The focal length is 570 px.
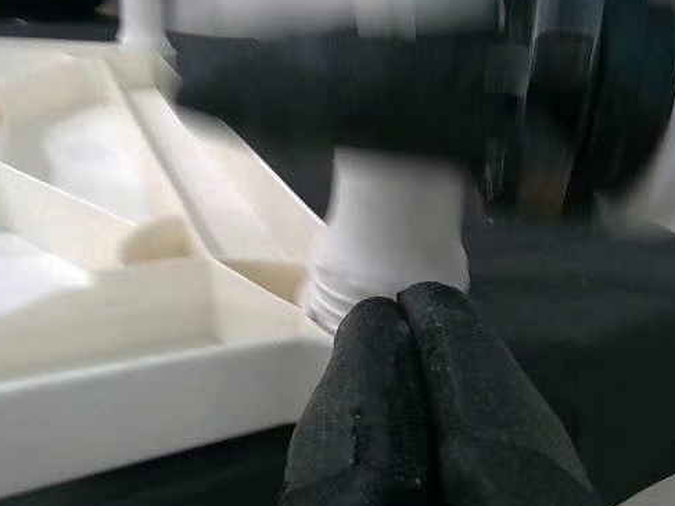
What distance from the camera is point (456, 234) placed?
0.185 metres

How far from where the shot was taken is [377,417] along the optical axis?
0.203 feet

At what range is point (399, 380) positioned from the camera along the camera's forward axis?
0.068 meters

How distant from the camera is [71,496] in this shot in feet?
0.547

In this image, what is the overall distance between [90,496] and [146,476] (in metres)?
0.016

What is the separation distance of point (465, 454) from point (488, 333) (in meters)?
0.022

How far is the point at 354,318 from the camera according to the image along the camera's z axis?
8.9 centimetres

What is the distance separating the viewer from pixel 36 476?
0.544ft

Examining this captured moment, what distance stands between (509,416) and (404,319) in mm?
26

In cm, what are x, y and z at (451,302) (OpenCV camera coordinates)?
(1.7, 0.7, 8.4)

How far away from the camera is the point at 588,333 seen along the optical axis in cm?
27.4

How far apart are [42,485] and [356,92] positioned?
144 mm

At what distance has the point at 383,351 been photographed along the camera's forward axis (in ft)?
0.240

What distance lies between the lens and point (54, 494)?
0.167 meters

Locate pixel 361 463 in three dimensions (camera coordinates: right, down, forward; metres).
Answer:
(0.002, 0.022, 0.057)

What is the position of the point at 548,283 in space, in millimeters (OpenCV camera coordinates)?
(118, 17, 313)
